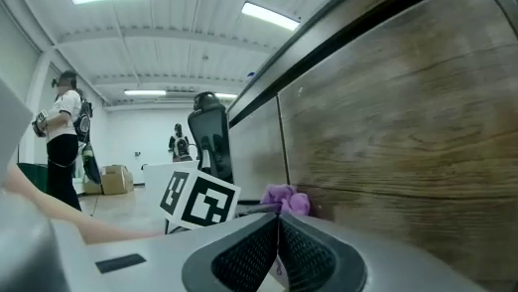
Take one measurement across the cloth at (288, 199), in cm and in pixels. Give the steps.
Physical size ≈ 8.9 cm
Endpoints: (265, 190), (309, 207)
Size in pixels = √((309 − 265)² + (207 − 190)²) = 47 px
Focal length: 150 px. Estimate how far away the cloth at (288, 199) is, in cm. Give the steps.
Depth = focal length × physical size ÷ size in pixels = 150 × 8.9 ÷ 47 = 28.4 cm
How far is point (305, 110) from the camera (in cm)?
25.9
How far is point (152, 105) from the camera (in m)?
3.89
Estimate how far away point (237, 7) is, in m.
1.92
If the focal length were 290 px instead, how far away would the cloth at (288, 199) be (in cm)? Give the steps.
Depth = focal length × physical size ÷ size in pixels = 290 × 8.9 ÷ 47 = 54.9 cm
